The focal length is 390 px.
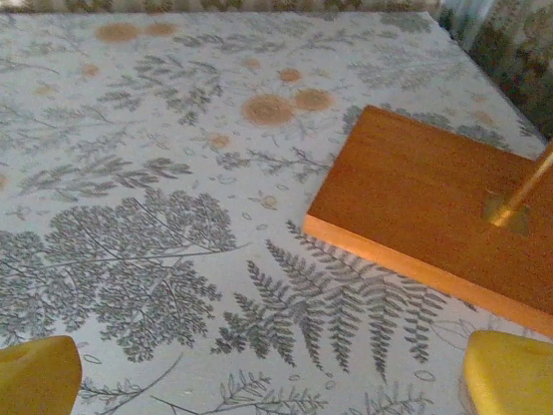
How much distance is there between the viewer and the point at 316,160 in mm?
279

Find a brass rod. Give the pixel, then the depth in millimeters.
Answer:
[543,160], 203 millimeters

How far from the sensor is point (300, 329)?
0.650ft

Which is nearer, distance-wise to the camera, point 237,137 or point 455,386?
point 455,386

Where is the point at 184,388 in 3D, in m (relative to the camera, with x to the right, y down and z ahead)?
(-0.042, 0.082, 0.176)

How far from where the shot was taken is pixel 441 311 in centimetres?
21.1

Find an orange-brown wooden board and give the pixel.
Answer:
(445, 191)

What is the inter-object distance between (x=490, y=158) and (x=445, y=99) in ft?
0.307

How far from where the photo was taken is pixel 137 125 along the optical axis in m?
0.287

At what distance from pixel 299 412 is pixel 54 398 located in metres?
0.119

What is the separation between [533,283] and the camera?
21.0cm

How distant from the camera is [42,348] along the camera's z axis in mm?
81

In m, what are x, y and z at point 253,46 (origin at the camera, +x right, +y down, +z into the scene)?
(-0.022, -0.155, 0.372)

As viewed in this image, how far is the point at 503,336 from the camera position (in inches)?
3.32

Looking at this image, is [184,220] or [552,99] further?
[552,99]

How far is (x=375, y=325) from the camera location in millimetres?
203

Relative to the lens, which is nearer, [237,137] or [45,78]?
[237,137]

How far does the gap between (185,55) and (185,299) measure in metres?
0.243

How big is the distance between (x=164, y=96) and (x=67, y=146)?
8.6 centimetres
